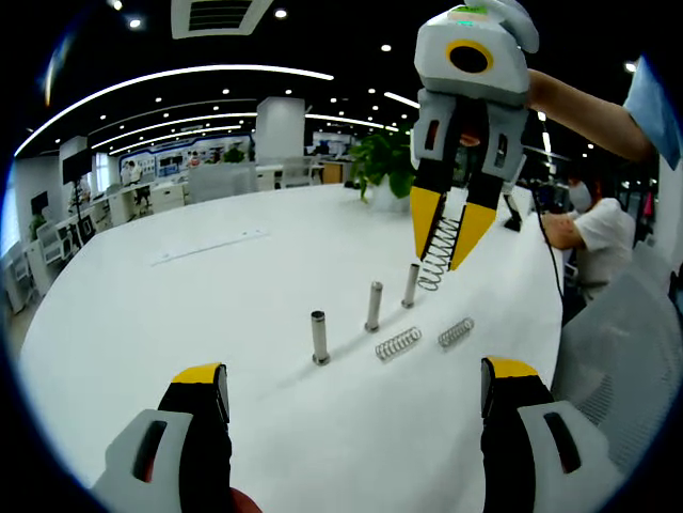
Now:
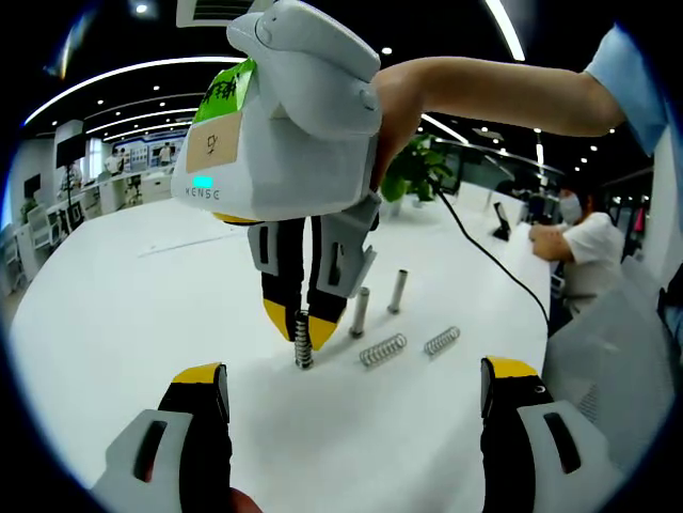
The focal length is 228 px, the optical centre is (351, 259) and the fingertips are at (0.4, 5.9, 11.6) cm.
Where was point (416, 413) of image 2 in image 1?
[432, 405]
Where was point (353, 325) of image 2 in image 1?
[368, 320]
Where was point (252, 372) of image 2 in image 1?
[269, 369]
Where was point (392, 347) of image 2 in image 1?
[407, 341]
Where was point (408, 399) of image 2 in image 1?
[424, 391]
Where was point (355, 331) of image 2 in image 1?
[371, 326]
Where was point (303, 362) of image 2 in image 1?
[320, 358]
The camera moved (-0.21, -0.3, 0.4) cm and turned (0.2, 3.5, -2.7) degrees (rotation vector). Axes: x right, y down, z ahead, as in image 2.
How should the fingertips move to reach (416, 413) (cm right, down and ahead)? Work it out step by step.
In image 1: (432, 405)
Lens distortion: too large to triangulate
Depth ≈ 15.8 cm
Right of the camera ≈ 5.6 cm
Down from the camera ≈ 13.3 cm
From the fingertips = (right, down, depth) - fingertips = (5.6, 13.3, 15.8) - (0.4, 5.9, 11.6) = (5.2, 7.4, 4.2) cm
Would closing now pinch that exact spot? no
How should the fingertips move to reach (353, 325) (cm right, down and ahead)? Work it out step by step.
In image 1: (368, 320)
Lens distortion: small
With the camera's turn undone = (368, 320) rotated by (-0.2, -3.5, 2.7) degrees = (351, 321)
Parallax in y = 321 - 325 = -4 px, too small to triangulate
Depth ≈ 23.7 cm
Right of the camera ≈ 0.2 cm
Down from the camera ≈ 7.1 cm
From the fingertips = (right, down, depth) - fingertips = (0.2, 7.1, 23.7) - (0.4, 5.9, 11.6) = (-0.2, 1.2, 12.1) cm
Would closing now pinch that exact spot? no
